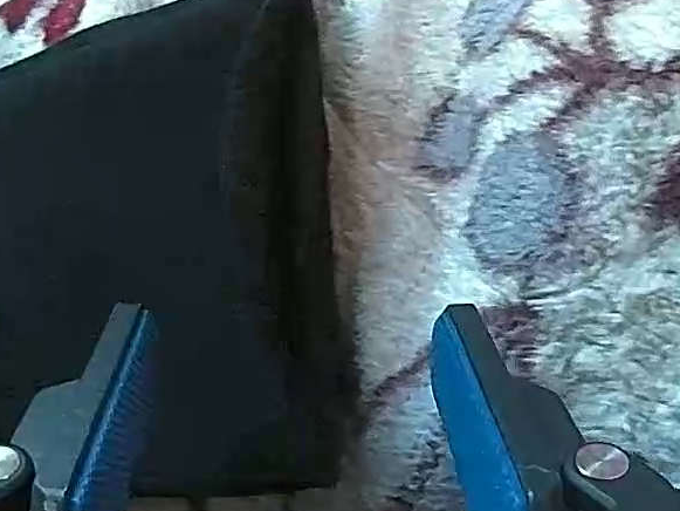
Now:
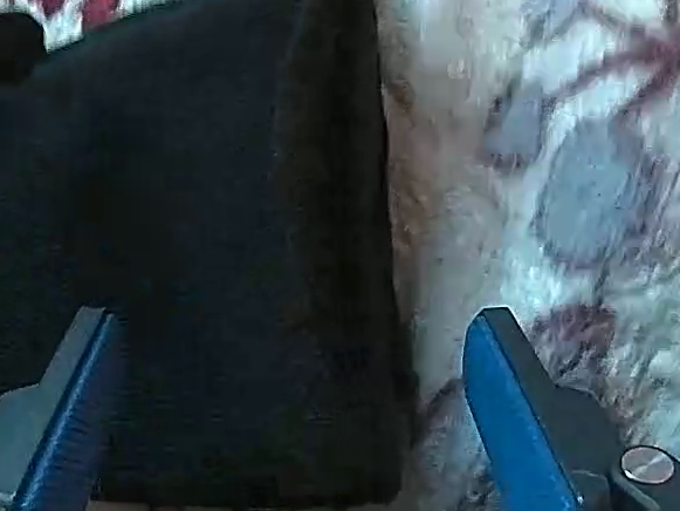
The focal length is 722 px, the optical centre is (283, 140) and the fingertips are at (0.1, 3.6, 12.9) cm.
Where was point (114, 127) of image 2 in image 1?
[73, 143]
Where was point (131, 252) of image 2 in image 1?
[95, 260]
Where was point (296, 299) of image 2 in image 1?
[246, 301]
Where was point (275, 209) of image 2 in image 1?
[226, 217]
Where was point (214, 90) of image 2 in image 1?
[165, 109]
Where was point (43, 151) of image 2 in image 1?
[7, 166]
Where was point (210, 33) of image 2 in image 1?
[165, 49]
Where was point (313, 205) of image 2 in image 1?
[260, 214]
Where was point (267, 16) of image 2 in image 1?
[218, 35]
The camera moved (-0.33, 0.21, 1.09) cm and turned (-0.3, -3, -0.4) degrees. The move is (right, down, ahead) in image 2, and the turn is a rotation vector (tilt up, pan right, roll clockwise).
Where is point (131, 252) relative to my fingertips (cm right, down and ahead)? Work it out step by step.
Same point in image 1: (95, 260)
Lens distortion: small
Without the rotation = (95, 260) rotated by (0.3, 3, 0.4) degrees = (134, 254)
Parallax in x = 134 − 131 = 3 px, too small to triangulate
Depth ≈ 14.8 cm
Right of the camera = (x − centre x) × depth ÷ focal length = (131 − 283) × 14.8 ÷ 722 = -3.1 cm
Down from the camera = (y − centre y) × depth ÷ focal length = (252 − 140) × 14.8 ÷ 722 = 2.3 cm
Offset = (right, down, depth) − fingertips = (-3.1, 2.3, 14.8) − (0.1, 3.6, 12.9) = (-3.2, -1.3, 1.9) cm
If I closed now, would that point be between the fingertips? no
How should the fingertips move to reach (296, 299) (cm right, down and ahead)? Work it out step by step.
Same point in image 1: (246, 301)
Lens distortion: too large to triangulate
Depth ≈ 12.6 cm
Right of the camera = (x − centre x) × depth ÷ focal length = (296 − 283) × 12.6 ÷ 722 = 0.2 cm
Down from the camera = (y − centre y) × depth ÷ focal length = (299 − 140) × 12.6 ÷ 722 = 2.8 cm
Offset = (right, down, depth) − fingertips = (0.2, 2.8, 12.6) − (0.1, 3.6, 12.9) = (0.1, -0.8, -0.3) cm
If I closed now, would that point be between the fingertips? yes
